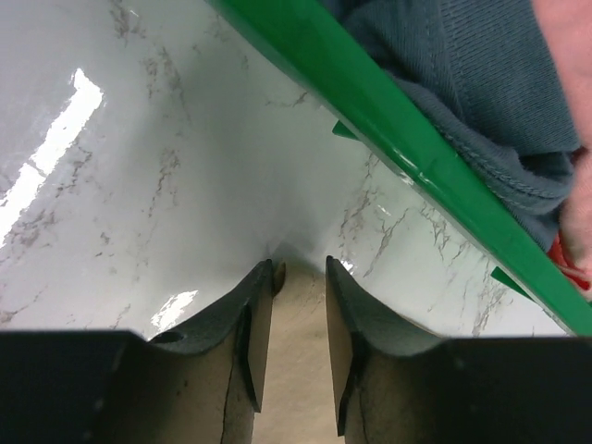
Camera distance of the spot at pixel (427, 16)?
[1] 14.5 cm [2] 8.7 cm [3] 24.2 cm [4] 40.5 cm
2
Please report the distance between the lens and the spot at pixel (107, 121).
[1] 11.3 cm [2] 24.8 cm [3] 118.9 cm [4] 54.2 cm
1
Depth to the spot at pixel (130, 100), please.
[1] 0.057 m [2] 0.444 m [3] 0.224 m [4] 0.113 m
4
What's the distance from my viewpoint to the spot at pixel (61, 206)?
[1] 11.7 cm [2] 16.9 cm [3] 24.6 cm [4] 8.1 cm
1
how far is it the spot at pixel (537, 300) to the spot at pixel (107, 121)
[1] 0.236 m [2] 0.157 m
2
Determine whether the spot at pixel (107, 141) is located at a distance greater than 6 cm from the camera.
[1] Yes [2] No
1
